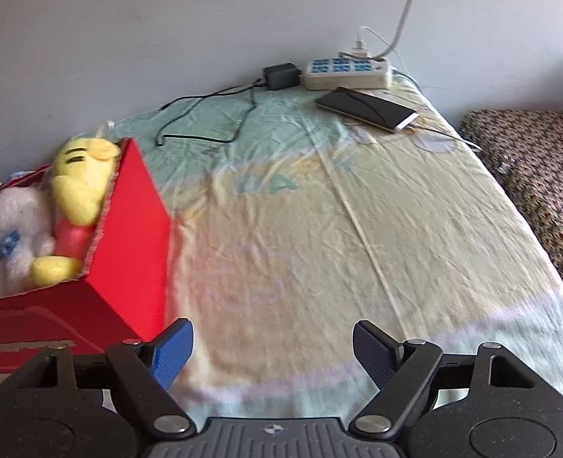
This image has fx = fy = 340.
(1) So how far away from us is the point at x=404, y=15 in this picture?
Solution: 608 mm.
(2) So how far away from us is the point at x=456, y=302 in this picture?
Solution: 282 mm.
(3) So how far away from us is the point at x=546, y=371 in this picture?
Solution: 214 mm.
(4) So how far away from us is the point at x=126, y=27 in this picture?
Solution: 566 mm.
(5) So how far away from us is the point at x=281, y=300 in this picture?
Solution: 320 mm.
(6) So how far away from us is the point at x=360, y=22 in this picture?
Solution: 620 mm.
